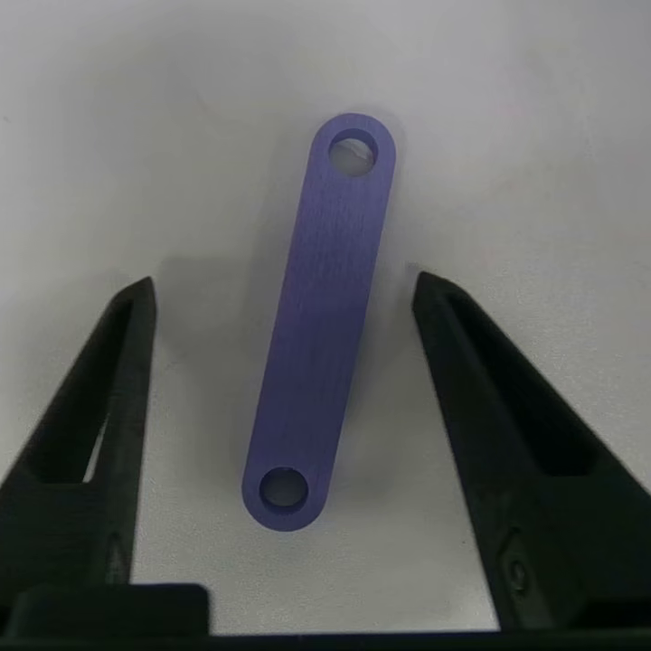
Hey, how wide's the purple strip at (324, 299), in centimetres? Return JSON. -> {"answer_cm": 1.8}
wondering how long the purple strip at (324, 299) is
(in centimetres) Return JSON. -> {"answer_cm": 8.8}
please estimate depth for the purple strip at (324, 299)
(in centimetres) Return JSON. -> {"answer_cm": 12.1}
